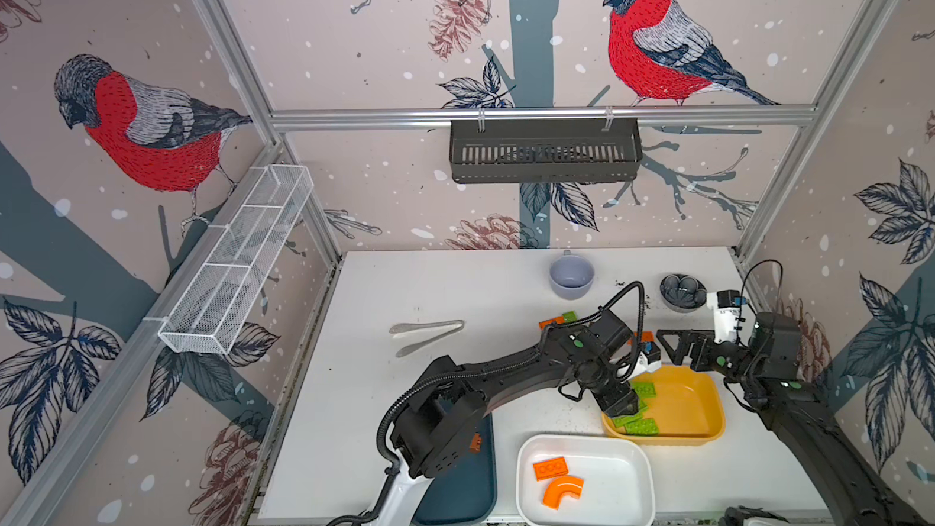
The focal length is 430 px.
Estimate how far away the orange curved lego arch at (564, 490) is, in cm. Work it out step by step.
Real span ≈ 8.9 cm
Edges: (542, 498), (585, 481)
Span in the image = √((585 - 542)² + (498 - 481)²) = 46 px
Distance = focal length · real span / span in the image = 430 · 8.9 / 46 = 83.2 cm
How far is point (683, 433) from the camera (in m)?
0.889
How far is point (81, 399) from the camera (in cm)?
56.2
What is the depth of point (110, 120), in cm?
61.6
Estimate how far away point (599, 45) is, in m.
0.887
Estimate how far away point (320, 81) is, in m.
0.929
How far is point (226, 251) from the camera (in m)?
0.786
